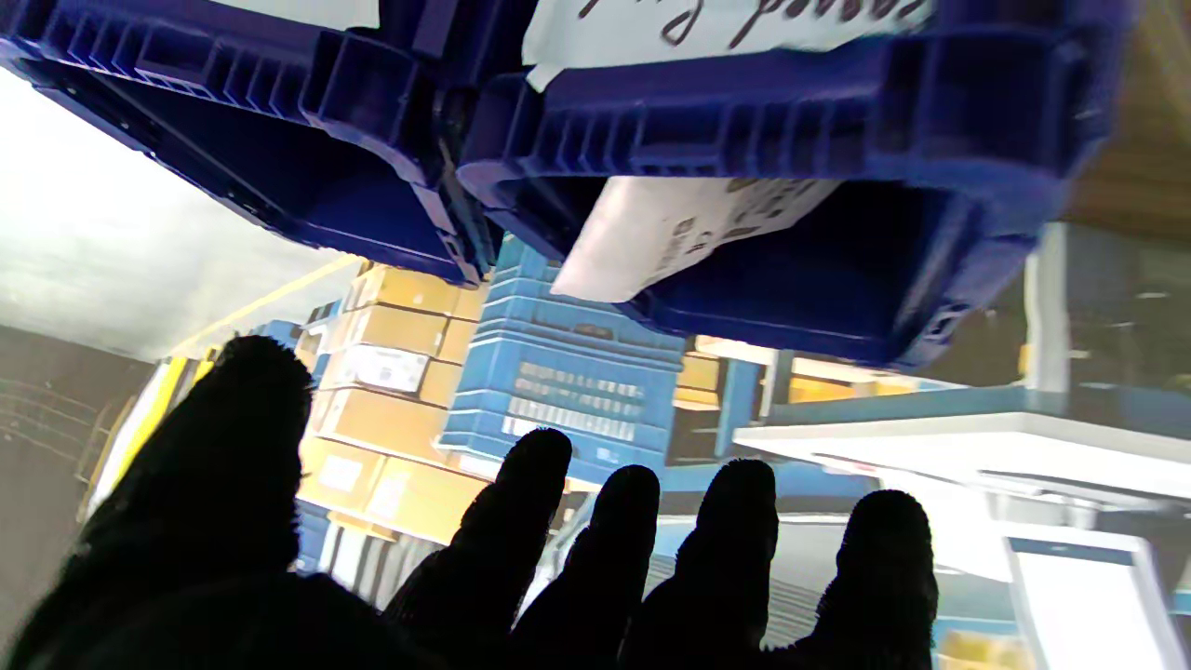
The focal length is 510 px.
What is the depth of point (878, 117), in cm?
13.5
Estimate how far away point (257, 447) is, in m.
0.069
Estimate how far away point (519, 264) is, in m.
0.487
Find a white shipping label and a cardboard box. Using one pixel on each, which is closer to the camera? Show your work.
White shipping label: at (663, 220), depth: about 23.5 cm
Cardboard box: at (423, 494), depth: about 45.0 cm
Compare the depths: 23.5 < 45.0
Closer to the camera: white shipping label
